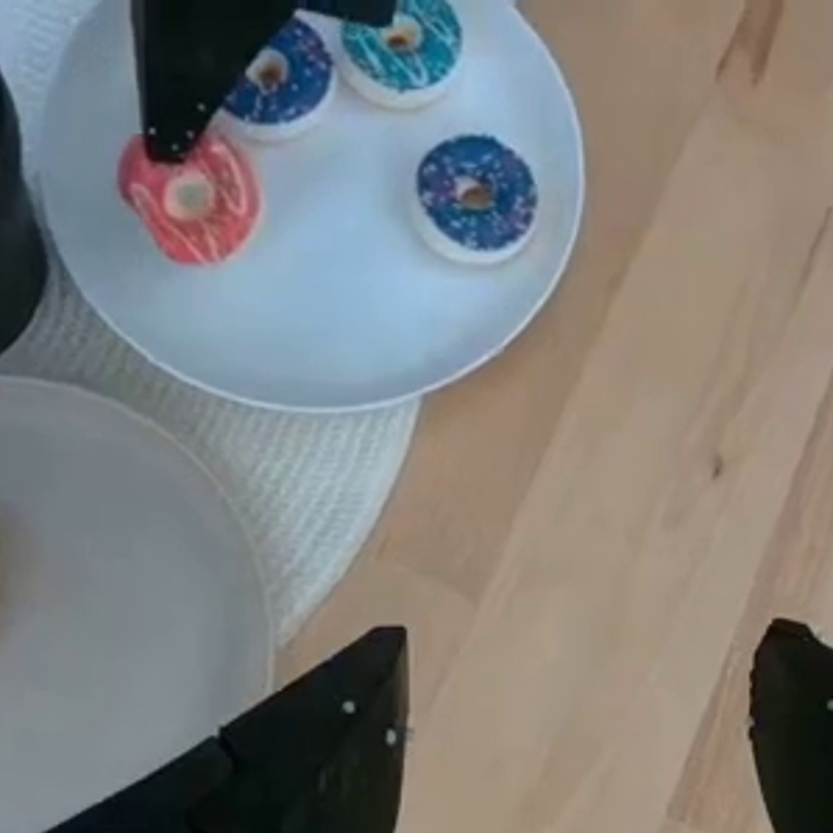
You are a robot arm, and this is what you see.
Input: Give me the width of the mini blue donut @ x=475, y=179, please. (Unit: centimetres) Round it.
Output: 4cm
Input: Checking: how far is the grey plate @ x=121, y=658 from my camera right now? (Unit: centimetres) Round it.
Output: 31cm
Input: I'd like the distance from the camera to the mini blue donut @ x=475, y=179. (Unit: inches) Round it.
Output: 13in
